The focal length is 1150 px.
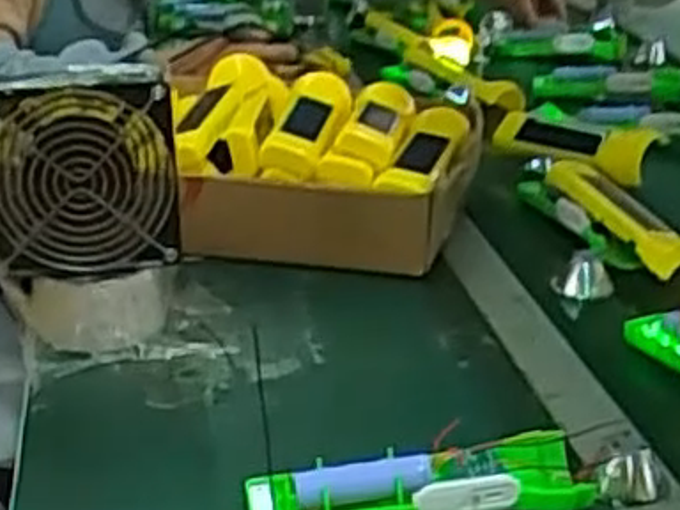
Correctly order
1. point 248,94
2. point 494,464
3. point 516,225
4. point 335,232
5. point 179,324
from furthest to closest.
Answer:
point 516,225
point 248,94
point 335,232
point 179,324
point 494,464

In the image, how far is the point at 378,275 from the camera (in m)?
0.83

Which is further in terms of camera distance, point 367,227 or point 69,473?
point 367,227

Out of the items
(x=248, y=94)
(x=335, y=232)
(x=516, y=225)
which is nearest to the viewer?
(x=335, y=232)

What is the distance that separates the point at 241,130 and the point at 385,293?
0.16 meters

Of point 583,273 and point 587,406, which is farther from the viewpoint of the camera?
point 583,273

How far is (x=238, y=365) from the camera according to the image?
0.70m

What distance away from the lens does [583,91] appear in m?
1.29

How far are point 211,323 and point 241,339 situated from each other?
0.155 feet

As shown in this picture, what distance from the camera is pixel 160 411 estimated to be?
2.177ft

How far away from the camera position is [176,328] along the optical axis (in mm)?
748

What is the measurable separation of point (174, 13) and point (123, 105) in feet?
3.32

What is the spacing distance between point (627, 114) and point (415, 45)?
343mm

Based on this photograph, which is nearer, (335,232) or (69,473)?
(69,473)

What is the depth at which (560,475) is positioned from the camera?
569mm

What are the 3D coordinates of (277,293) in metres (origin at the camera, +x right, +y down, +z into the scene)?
(-0.045, 0.027, 0.815)

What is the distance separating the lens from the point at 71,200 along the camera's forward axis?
69.3 cm

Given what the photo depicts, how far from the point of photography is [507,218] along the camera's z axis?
104.6 centimetres

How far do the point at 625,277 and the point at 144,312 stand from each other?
36.4 centimetres

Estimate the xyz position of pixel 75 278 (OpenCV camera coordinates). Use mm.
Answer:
(-166, 15, 712)

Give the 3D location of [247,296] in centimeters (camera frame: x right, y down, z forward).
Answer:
(-6.6, 2.9, 81.0)

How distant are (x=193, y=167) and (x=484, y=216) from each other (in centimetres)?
33.7

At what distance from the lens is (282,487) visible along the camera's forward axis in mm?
557
